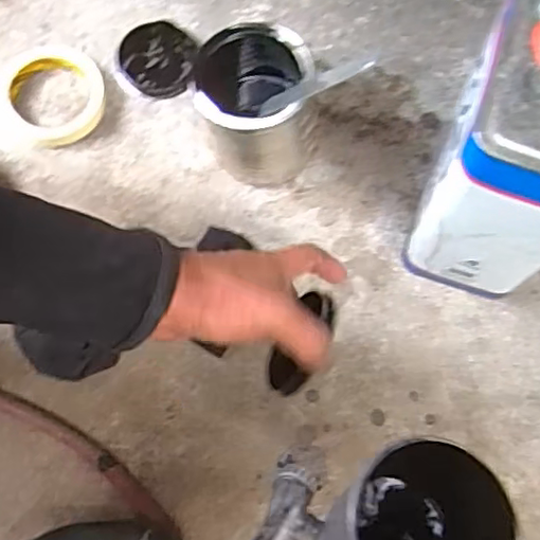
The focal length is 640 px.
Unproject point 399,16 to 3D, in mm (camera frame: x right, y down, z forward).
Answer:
(136, -265, 664)

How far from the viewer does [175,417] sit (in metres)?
0.560

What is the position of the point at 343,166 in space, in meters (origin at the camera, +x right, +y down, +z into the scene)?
(0.072, -0.100, 0.618)

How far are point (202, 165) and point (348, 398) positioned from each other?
0.854 feet

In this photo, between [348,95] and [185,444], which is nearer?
[185,444]

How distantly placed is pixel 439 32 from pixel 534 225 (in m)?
0.329

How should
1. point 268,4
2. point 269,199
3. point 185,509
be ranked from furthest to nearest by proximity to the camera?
point 268,4 → point 269,199 → point 185,509

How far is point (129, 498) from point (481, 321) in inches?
13.27

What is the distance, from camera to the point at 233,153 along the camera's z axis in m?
0.564

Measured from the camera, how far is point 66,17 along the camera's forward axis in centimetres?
67.3

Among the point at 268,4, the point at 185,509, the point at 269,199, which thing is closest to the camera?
the point at 185,509

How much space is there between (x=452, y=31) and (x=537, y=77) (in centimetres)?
31.9

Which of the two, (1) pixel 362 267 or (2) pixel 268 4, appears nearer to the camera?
(1) pixel 362 267

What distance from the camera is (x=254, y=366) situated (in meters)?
0.568

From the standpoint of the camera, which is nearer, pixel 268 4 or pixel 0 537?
pixel 0 537

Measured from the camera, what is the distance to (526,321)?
56.8 centimetres

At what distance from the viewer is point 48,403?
0.561m

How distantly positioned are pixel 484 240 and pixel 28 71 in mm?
463

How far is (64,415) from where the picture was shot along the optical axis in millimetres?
558

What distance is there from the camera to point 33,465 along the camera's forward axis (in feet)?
1.797

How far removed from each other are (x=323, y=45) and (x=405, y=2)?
101 millimetres

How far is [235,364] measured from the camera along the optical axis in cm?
57.0

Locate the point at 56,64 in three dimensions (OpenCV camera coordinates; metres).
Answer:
(-0.207, -0.201, 0.643)
